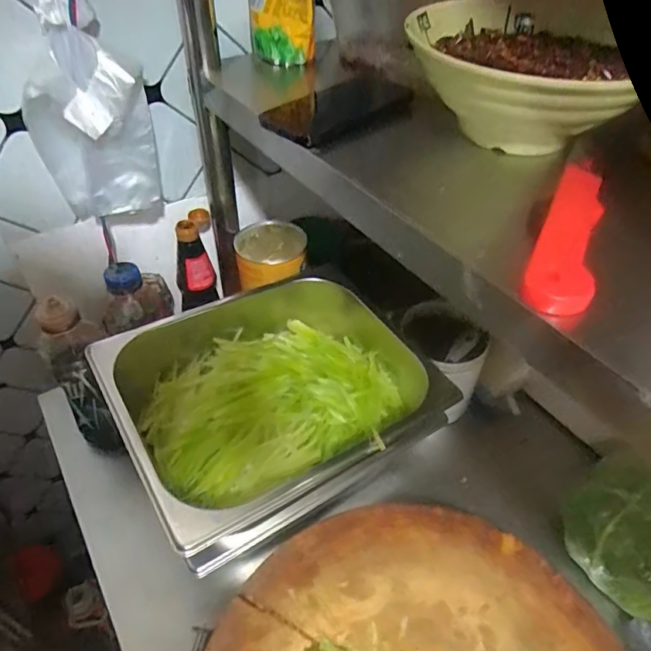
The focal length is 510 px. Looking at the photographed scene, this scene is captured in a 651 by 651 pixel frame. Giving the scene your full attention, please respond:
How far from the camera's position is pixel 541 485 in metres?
0.650

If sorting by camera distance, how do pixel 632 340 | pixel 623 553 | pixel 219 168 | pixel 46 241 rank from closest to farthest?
pixel 632 340 → pixel 623 553 → pixel 46 241 → pixel 219 168

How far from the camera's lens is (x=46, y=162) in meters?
0.579

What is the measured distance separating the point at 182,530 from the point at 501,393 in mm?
454

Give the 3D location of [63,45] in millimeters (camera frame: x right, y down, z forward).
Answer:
(-259, -277, 504)

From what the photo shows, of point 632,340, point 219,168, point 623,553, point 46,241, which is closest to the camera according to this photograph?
point 632,340

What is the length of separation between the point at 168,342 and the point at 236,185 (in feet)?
0.822

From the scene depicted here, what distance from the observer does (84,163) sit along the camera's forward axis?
565mm

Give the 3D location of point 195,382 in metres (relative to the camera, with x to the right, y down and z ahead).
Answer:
(-0.147, 0.064, 0.578)

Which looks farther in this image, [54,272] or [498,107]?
[54,272]

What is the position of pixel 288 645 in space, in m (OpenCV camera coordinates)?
(-0.032, 0.280, 0.447)

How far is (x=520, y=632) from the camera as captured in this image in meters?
0.455

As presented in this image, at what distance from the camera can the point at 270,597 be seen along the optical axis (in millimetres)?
473

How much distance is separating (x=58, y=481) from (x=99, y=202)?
70.0cm

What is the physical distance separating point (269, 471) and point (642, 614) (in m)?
0.381

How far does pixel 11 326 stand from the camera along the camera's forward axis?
82.1 centimetres

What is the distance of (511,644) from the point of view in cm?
45.0

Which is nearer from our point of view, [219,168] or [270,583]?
[270,583]

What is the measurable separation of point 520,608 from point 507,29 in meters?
0.538

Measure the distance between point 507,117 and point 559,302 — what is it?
0.176m

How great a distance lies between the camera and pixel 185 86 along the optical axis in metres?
0.614

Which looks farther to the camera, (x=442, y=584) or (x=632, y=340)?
(x=442, y=584)

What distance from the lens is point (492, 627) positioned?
1.507 ft
